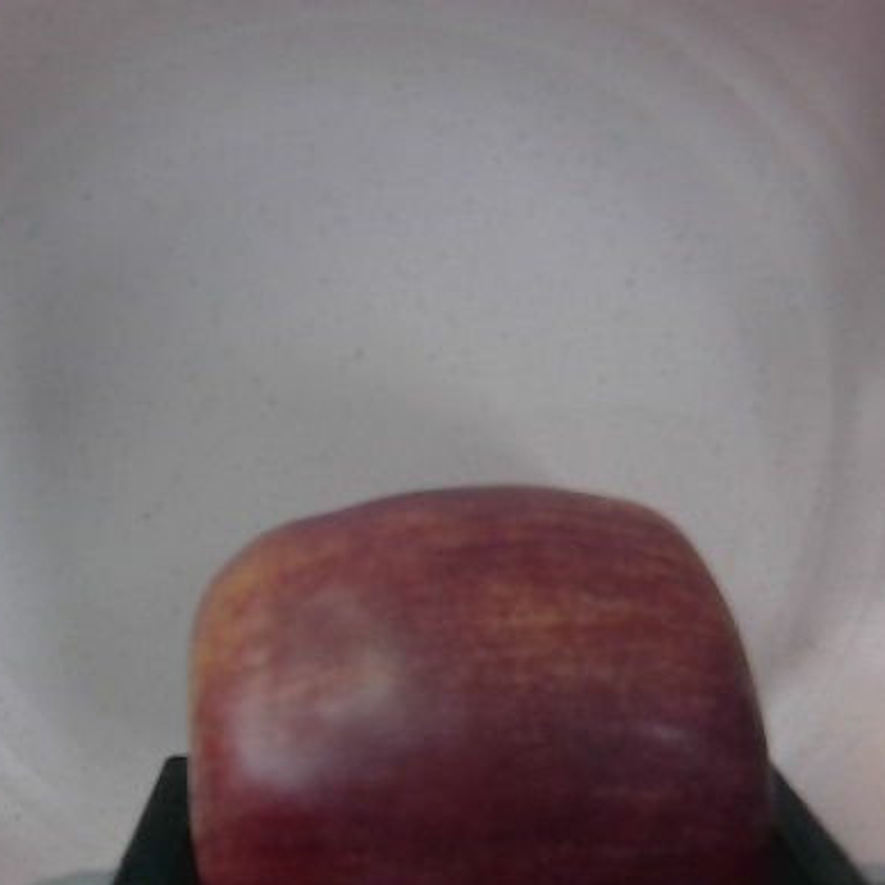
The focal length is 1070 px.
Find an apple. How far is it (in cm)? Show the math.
Position in the image: (484, 769)
Edges: (192, 781), (769, 781)
Size in pixels = 769 − 192 = 577 px
Actual size ≈ 6.5 cm
Distance from the camera = focal length × actual size / size in pixels = 1070 × 6.5 / 577 = 12.1 cm
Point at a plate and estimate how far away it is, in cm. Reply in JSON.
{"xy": [67, 295], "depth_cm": 15.8}
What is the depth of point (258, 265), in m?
0.15
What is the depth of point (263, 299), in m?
0.16
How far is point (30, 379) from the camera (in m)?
0.16
